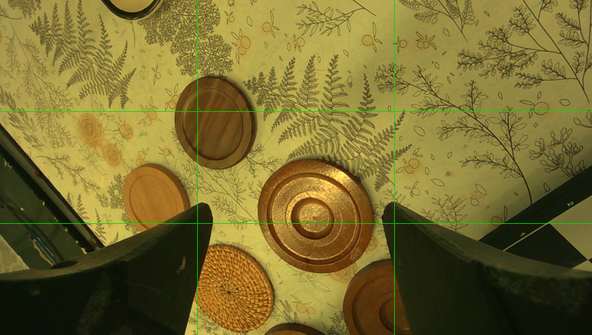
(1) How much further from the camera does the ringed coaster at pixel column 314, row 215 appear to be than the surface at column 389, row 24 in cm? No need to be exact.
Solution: 5
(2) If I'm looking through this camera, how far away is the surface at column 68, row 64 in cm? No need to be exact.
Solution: 35
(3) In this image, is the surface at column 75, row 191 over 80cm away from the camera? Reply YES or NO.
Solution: NO
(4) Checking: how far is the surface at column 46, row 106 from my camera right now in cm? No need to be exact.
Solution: 37
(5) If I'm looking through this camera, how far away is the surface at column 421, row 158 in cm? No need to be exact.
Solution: 25
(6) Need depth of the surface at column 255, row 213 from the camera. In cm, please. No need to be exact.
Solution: 31
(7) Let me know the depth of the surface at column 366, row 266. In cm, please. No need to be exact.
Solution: 28
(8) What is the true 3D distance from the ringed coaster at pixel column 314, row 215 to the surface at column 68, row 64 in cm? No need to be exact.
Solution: 33
